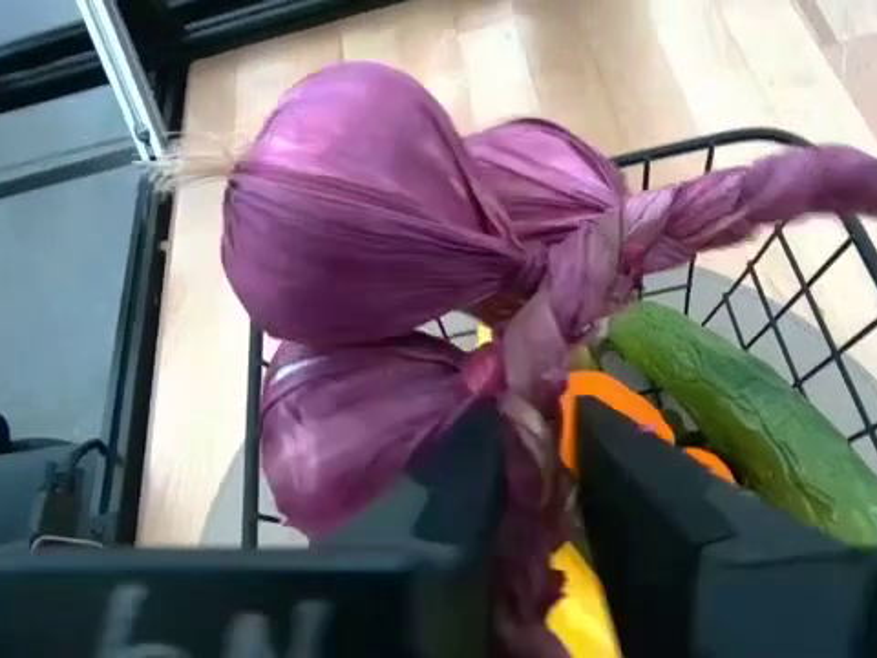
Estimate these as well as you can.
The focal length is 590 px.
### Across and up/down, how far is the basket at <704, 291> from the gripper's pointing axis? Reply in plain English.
The alignment correction needed for the basket at <704, 291> in the gripper frame is 11.8 centimeters to the right and 4.5 centimeters down.

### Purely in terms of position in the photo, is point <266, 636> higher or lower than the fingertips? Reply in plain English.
Point <266, 636> is lower in the photo.

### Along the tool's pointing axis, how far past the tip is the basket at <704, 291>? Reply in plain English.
Along the gripper's pointing direction, the basket at <704, 291> lies ahead of the fingertips by 23.1 centimeters.

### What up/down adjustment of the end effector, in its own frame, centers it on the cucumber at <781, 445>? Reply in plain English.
The gripper's vertical error to the cucumber at <781, 445>, expressed in its own frame, is 5.7 centimeters down.

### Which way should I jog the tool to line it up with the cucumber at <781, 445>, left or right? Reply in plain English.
To grasp the cucumber at <781, 445>, the jaws have to slide right.

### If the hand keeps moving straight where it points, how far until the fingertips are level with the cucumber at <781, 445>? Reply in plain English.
Counting only the direction the gripper points, the cucumber at <781, 445> is ahead of the jaw tips by 8.4 centimeters.

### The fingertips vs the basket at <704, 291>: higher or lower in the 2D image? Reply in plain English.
In the 2D image, the fingertips appear lower than the basket at <704, 291>.

